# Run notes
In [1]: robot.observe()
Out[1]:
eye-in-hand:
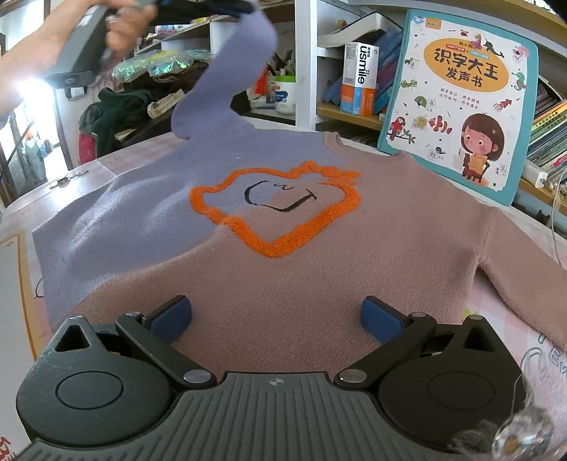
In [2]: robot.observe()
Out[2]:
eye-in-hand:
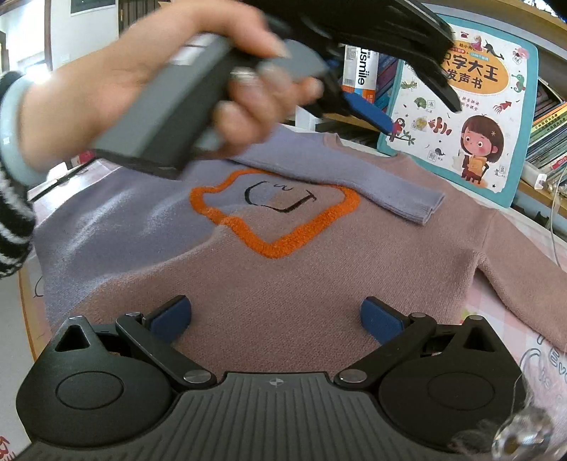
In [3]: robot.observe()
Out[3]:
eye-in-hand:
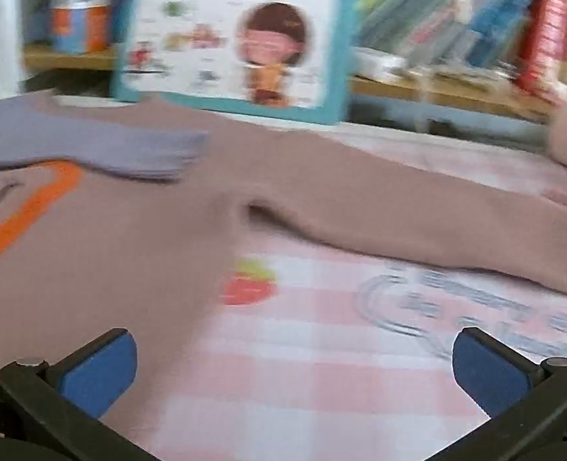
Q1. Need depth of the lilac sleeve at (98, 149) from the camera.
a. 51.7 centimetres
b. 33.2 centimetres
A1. b

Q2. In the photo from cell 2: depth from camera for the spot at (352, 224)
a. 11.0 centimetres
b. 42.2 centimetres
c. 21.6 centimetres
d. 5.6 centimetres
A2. c

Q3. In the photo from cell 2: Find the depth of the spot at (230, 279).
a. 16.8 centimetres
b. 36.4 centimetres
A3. a

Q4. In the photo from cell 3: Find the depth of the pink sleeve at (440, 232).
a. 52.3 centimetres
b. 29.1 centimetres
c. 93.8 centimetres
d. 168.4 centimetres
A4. b

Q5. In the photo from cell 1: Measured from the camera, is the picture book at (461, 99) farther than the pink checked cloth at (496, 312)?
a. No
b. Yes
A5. b

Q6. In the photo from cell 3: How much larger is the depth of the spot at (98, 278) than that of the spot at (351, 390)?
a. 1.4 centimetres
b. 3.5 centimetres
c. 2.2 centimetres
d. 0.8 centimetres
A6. b

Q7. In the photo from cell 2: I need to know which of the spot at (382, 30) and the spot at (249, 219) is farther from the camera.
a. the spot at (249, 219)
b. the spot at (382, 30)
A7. a

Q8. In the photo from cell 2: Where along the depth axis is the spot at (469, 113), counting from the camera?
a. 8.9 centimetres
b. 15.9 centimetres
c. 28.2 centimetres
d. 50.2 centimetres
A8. c

